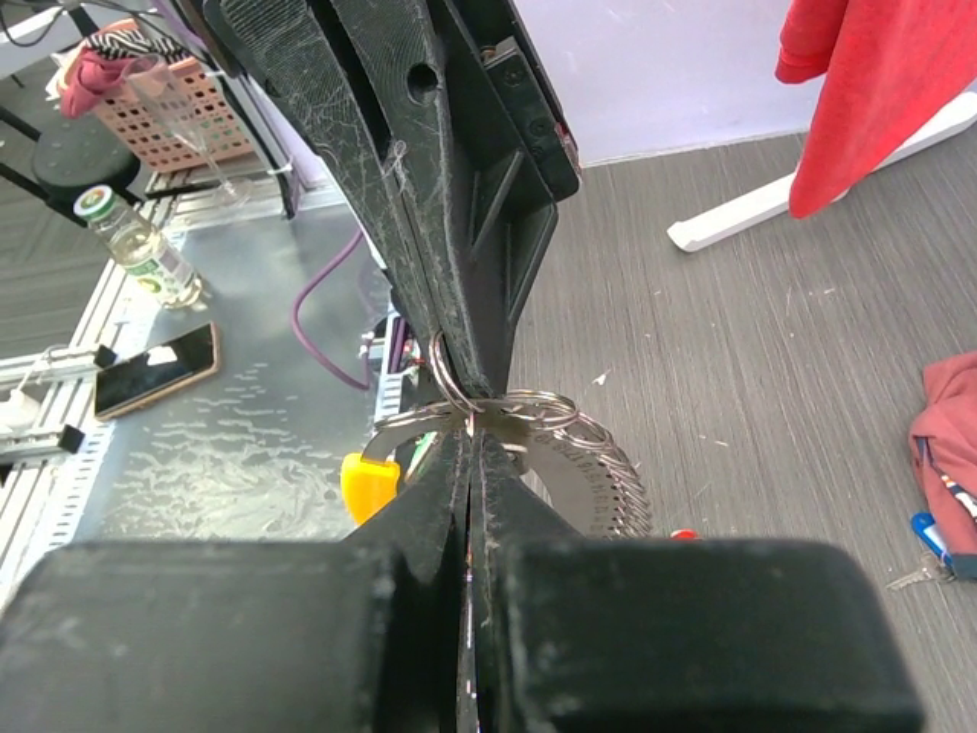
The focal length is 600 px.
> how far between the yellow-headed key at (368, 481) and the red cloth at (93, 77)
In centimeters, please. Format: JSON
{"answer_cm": 90.1}
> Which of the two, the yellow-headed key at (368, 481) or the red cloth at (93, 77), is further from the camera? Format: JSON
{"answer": "red cloth"}
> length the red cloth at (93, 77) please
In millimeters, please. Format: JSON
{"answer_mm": 91}
